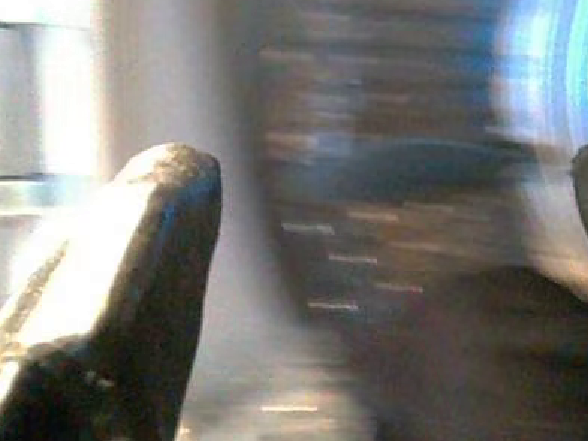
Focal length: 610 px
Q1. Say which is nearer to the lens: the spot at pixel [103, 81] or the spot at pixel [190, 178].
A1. The spot at pixel [190, 178].

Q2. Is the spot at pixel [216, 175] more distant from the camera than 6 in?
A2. Nope.

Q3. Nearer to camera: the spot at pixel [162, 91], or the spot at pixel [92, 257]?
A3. The spot at pixel [92, 257].

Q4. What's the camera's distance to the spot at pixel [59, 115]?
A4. 10.2 in.

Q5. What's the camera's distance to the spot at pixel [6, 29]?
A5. 9.7 in.

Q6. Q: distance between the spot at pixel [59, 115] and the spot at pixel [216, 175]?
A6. 7.7 in.

